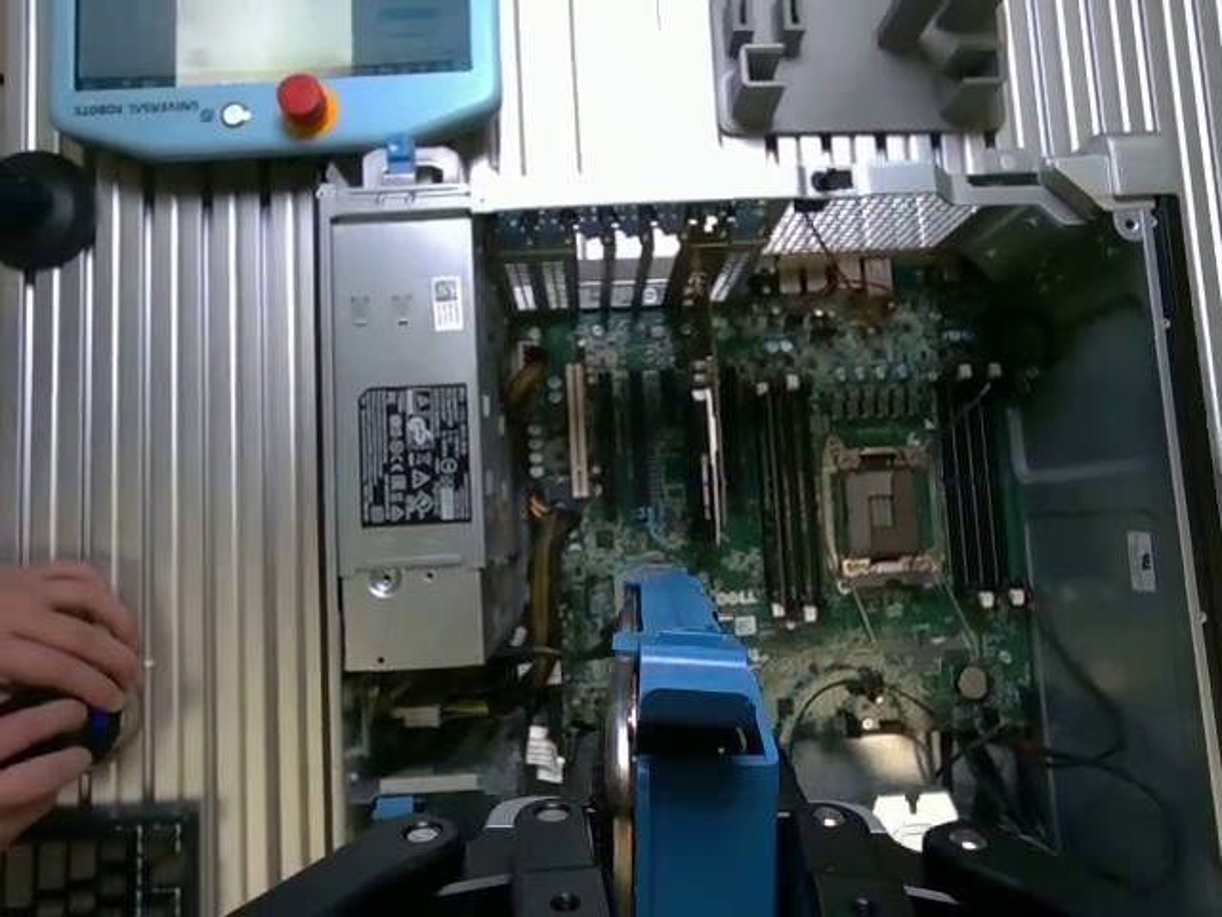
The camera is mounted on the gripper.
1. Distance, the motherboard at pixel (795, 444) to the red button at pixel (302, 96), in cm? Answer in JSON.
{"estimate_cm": 38.6}
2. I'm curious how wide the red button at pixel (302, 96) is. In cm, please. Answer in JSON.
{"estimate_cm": 3.0}
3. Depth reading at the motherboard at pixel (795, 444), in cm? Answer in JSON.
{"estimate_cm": 49.4}
